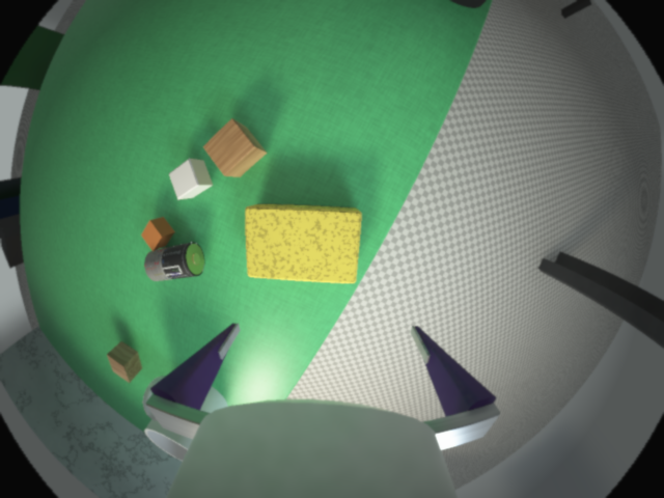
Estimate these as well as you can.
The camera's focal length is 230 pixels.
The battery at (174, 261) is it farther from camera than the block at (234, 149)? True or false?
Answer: true
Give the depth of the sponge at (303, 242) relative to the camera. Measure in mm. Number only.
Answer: 173
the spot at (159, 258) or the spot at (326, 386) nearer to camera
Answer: spot at (159, 258)
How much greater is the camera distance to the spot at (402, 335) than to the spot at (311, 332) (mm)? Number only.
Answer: 817
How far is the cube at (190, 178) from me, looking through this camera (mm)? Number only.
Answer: 163
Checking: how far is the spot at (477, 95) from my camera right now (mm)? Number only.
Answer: 741
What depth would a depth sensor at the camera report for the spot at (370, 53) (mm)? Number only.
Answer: 157
